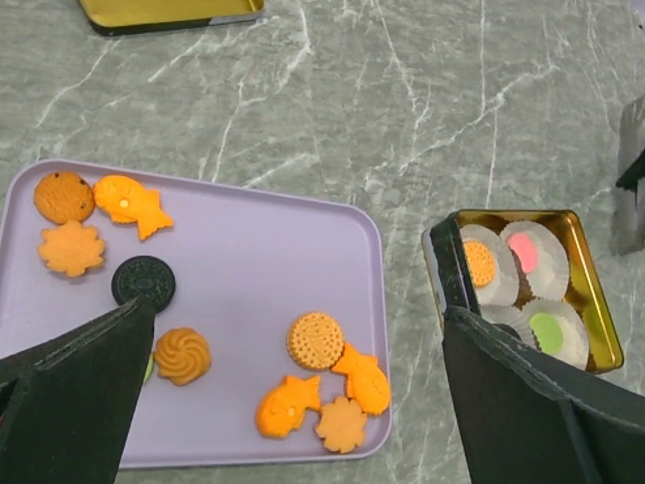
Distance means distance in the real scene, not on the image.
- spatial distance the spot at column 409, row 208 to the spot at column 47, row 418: 18.2 inches
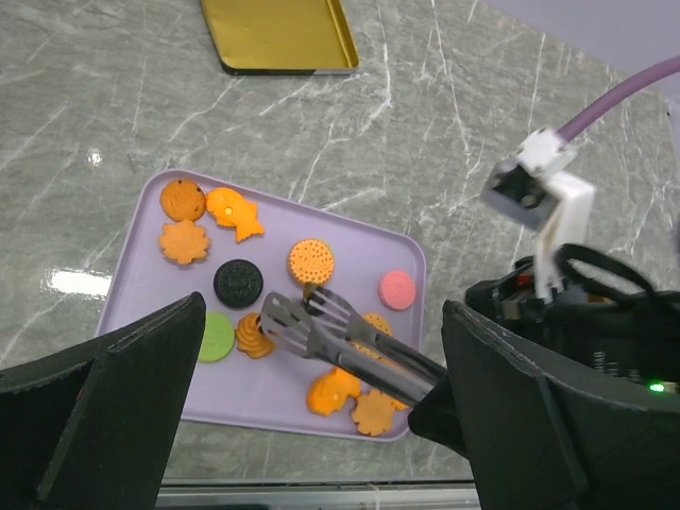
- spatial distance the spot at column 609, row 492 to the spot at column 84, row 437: 3.6 inches
